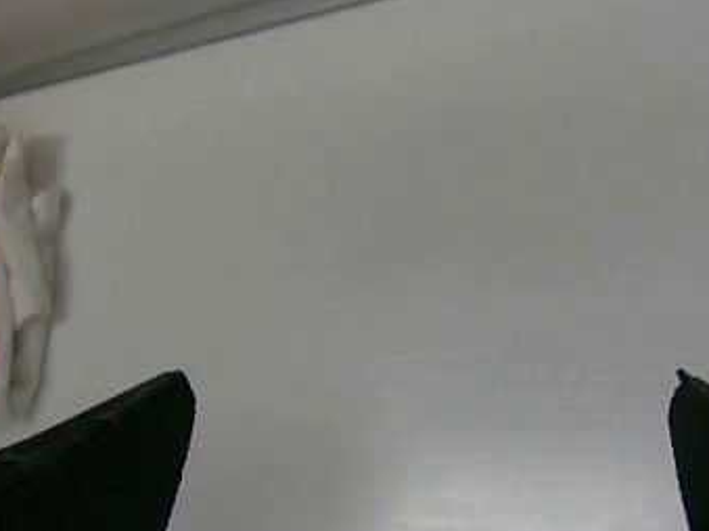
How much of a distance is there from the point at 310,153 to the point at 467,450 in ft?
0.806

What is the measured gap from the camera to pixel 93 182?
2.322 ft

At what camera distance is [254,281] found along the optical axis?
1.927 feet

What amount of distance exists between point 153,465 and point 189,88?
58.1 cm

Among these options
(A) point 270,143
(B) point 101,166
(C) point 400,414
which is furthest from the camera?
(B) point 101,166

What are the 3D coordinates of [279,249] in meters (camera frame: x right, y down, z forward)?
(-0.051, -0.011, 0.585)

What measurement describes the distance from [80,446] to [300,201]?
0.479m

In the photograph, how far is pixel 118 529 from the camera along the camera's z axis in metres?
0.124

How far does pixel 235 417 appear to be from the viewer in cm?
56.2

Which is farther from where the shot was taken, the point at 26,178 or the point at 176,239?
the point at 26,178

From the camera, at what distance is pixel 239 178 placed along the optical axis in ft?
2.049

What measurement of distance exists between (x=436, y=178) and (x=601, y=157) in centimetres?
10.9

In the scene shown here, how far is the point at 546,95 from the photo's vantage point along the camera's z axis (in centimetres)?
51.1

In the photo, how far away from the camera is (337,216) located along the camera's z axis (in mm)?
567

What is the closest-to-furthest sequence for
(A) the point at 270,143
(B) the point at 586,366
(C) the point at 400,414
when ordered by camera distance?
1. (B) the point at 586,366
2. (C) the point at 400,414
3. (A) the point at 270,143

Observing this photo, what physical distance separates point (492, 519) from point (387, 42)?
33.6 centimetres

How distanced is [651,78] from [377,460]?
284 millimetres

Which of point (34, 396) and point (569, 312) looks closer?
point (569, 312)

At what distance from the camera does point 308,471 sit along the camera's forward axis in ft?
1.705

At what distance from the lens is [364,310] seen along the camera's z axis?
53.4 centimetres

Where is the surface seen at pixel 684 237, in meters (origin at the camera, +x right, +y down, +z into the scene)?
(0.184, -0.016, 0.439)

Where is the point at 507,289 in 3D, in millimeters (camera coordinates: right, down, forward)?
(92, 14, 486)

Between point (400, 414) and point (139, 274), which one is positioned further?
point (139, 274)
